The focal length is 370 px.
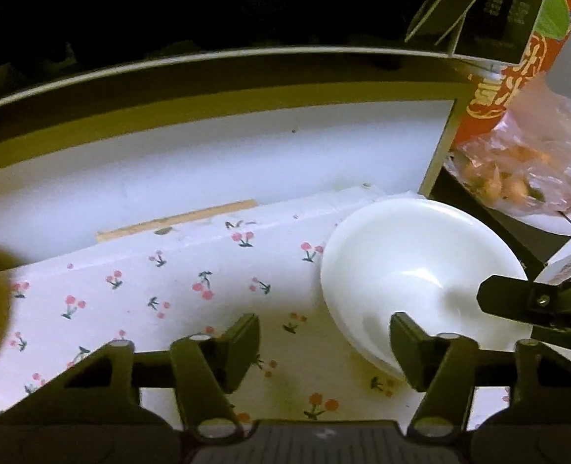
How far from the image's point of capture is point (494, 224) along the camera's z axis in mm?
390

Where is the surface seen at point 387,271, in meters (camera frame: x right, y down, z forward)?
(0.057, 0.022, 0.202)

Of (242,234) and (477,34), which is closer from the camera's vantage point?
(477,34)

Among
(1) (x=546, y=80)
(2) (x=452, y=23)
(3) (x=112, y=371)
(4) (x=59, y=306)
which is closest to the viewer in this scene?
(3) (x=112, y=371)

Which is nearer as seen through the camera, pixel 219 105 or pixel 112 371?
pixel 112 371

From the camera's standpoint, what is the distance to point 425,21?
14.9 cm

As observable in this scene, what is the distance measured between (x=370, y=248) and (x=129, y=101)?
15.8 centimetres

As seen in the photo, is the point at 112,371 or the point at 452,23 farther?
the point at 452,23

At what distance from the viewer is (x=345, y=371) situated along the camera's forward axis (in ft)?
0.57

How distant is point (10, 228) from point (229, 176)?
158mm

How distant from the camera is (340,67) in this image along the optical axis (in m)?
0.23

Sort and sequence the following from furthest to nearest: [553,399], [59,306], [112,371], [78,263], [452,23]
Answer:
[78,263] > [59,306] > [452,23] > [112,371] > [553,399]

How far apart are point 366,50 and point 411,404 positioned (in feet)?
0.58

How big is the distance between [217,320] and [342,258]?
7.3 cm

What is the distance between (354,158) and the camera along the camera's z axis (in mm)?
274

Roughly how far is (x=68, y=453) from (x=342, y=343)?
0.508 feet

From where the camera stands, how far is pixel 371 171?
29.1 cm

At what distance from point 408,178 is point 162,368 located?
28.5 cm

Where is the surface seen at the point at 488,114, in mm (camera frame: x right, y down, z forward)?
(278, -165, 434)

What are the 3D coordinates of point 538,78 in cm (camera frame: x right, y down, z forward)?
(32.6, -20.5, 36.5)

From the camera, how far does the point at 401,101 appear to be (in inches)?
9.83

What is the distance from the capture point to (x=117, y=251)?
212mm

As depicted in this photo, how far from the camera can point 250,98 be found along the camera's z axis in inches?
8.13
